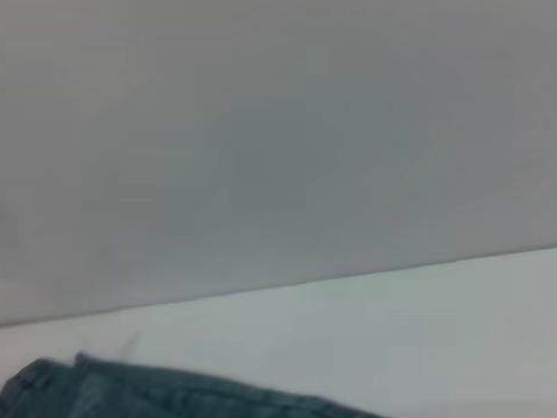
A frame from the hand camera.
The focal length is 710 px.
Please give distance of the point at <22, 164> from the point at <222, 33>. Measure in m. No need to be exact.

About 0.22 m

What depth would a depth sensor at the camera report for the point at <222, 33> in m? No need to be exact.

About 0.38 m

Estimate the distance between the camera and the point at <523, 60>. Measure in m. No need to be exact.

About 0.33 m

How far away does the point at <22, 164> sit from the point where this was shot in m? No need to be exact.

About 0.53 m

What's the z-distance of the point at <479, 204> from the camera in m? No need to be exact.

About 0.40 m

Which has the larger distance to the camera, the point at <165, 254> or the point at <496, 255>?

The point at <165, 254>

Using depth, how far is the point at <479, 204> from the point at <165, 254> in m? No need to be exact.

About 0.25 m

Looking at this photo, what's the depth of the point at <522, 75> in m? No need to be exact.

About 0.33 m

